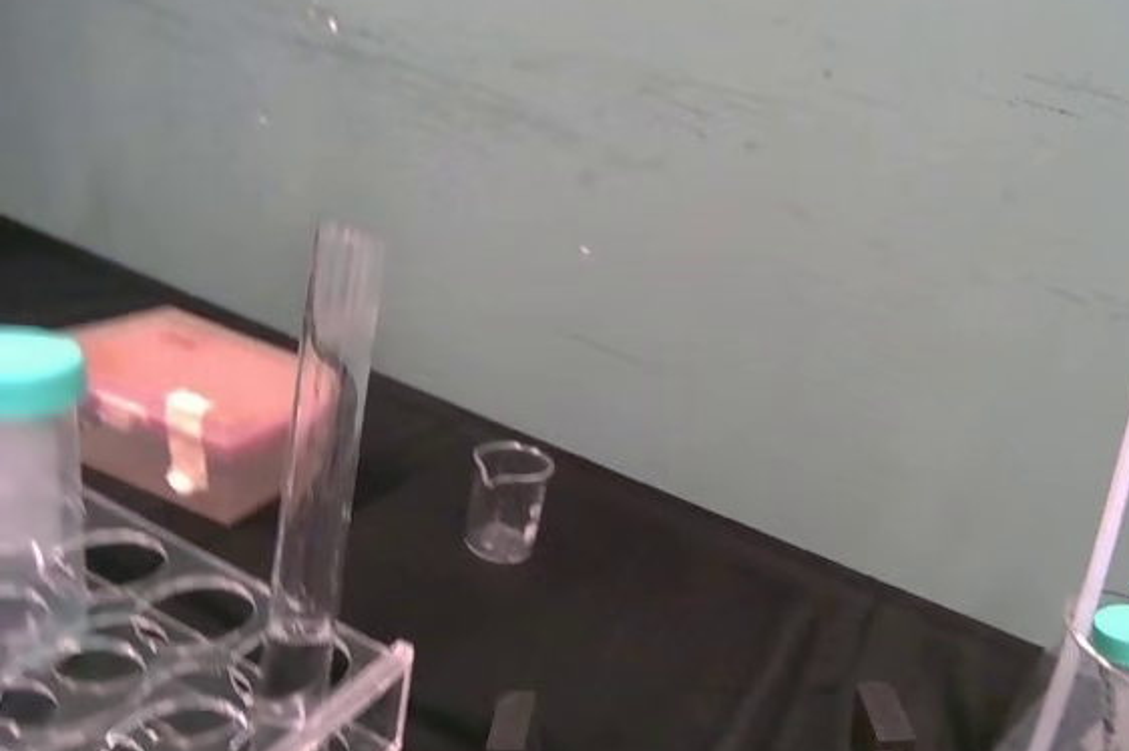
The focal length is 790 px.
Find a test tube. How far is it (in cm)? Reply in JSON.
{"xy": [43, 362], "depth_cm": 22.2}
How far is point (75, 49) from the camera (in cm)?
91.9
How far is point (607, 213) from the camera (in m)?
0.754
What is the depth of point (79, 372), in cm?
22.7
